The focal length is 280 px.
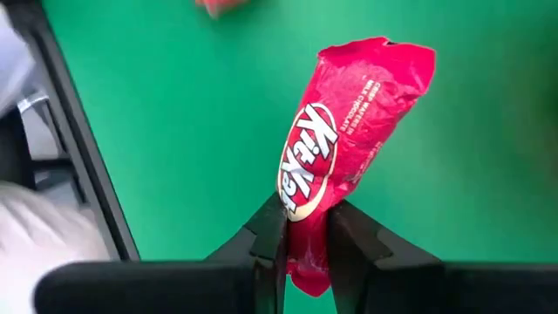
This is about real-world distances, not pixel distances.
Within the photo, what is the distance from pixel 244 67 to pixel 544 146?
0.589 ft

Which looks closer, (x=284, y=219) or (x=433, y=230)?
(x=284, y=219)

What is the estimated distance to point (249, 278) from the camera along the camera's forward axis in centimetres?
3.4

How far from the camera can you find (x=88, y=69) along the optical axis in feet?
0.604

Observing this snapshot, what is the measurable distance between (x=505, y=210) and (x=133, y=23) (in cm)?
25.3

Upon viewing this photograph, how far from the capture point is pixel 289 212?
0.276 feet

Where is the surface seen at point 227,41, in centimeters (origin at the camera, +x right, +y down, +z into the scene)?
(-3.1, -7.1, 17.5)

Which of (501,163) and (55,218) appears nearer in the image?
(501,163)

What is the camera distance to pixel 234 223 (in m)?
0.177

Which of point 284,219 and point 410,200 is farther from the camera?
point 410,200

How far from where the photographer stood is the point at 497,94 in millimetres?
160

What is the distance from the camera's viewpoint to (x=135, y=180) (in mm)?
182

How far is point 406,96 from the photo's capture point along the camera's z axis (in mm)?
73

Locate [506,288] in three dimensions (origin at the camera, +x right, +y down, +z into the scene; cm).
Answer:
(2.8, 1.6, 3.4)

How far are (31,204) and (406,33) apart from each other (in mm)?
566

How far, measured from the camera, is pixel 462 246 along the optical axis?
0.163 metres

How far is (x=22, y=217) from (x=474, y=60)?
577 millimetres

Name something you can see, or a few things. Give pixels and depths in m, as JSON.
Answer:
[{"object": "red KitKat packet", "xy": [335, 149], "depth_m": 0.078}]
